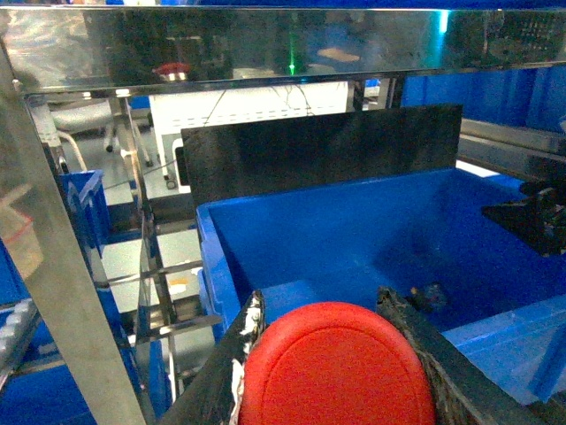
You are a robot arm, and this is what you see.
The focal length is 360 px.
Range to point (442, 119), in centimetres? About 61.2 centimetres
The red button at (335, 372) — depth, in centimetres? About 6.8 centimetres
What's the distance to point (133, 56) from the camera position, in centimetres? About 17.6 centimetres
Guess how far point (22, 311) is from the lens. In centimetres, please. About 59.7 centimetres
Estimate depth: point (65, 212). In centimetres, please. About 20.3 centimetres
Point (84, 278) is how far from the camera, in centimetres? About 22.8 centimetres
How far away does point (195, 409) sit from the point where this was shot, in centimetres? About 6.0 centimetres
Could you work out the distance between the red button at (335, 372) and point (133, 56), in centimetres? About 17.6 centimetres
